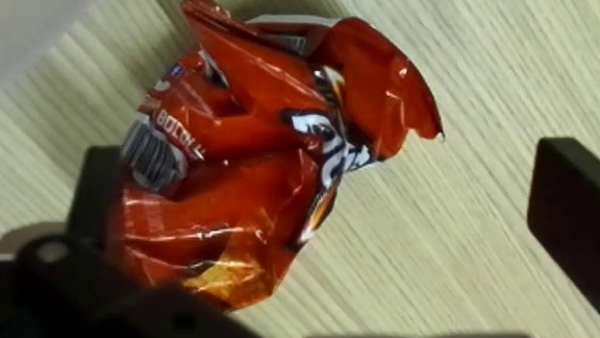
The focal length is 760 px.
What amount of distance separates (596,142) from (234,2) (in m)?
0.176

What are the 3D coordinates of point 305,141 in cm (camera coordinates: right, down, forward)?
(0.1, -0.9, 24.4)

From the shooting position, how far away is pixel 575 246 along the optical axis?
0.156 metres

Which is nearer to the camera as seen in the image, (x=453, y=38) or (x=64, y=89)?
(x=64, y=89)

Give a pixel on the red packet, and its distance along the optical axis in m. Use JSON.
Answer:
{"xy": [241, 158], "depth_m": 0.248}

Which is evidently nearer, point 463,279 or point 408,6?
point 408,6

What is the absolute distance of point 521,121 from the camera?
13.26 inches

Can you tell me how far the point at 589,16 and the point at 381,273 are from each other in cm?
14.0

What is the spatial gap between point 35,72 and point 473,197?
19.6 cm

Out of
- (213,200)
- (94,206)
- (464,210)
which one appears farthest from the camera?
(464,210)

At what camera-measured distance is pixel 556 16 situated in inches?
12.36

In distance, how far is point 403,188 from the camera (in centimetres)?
33.9

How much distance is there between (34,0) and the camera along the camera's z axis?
18.6cm

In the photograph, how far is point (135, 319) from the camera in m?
0.093

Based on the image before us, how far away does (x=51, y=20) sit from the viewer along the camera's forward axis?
18.0 centimetres

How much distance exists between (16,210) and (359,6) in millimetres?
155

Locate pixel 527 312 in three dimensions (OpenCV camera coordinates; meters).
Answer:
(0.108, 0.068, 0.400)

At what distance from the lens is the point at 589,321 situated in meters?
0.414
